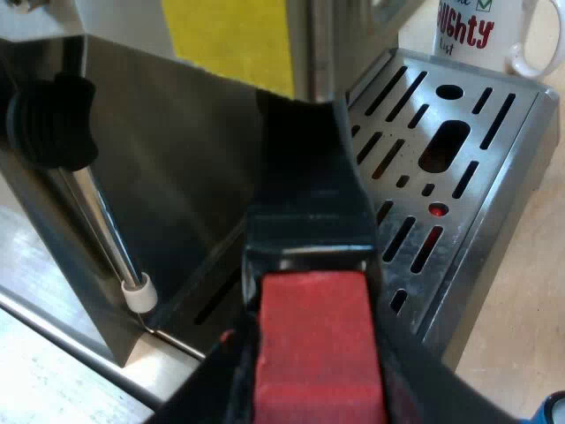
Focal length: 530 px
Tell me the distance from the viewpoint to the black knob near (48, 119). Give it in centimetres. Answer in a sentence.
Along the camera's viewing axis, the black knob near (48, 119) is 16.2 cm out.

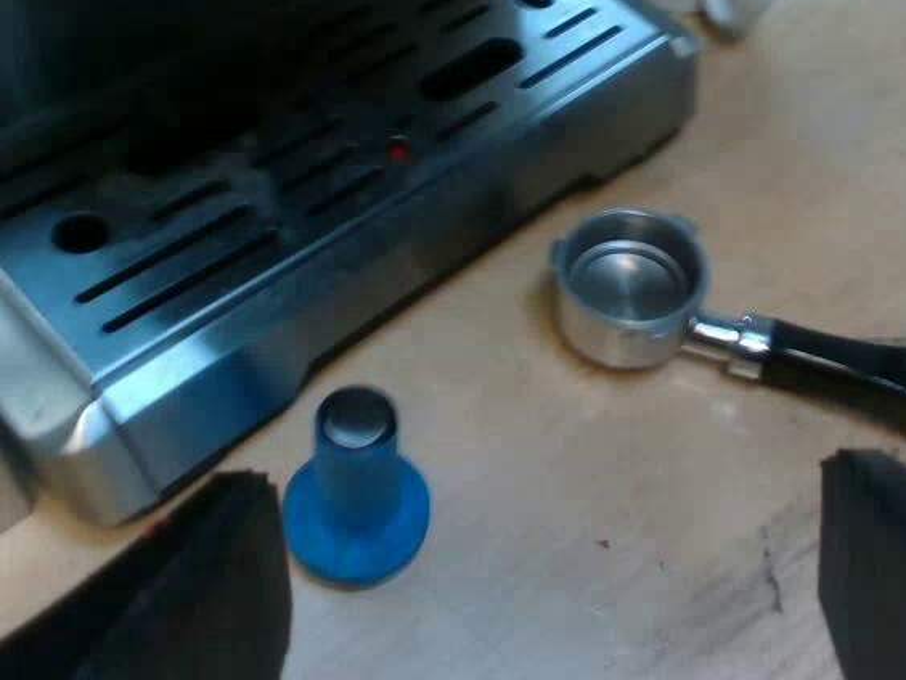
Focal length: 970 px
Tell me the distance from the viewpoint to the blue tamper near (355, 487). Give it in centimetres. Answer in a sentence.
Along the camera's viewing axis, the blue tamper near (355, 487) is 29.8 cm out.

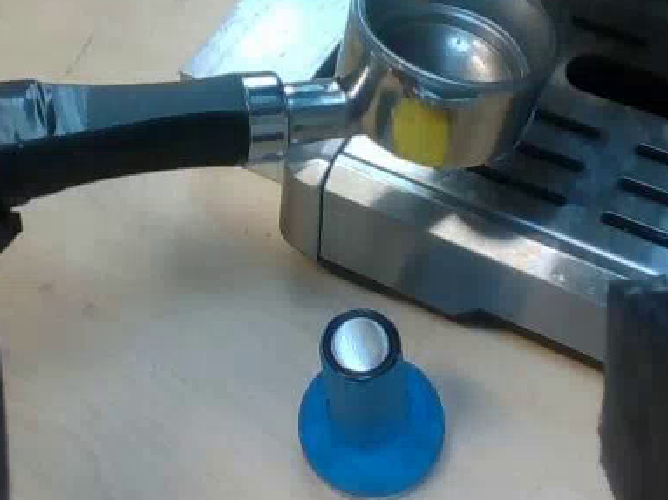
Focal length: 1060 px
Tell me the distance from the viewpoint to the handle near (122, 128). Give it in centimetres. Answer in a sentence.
Along the camera's viewing axis, the handle near (122, 128) is 28.1 cm out.

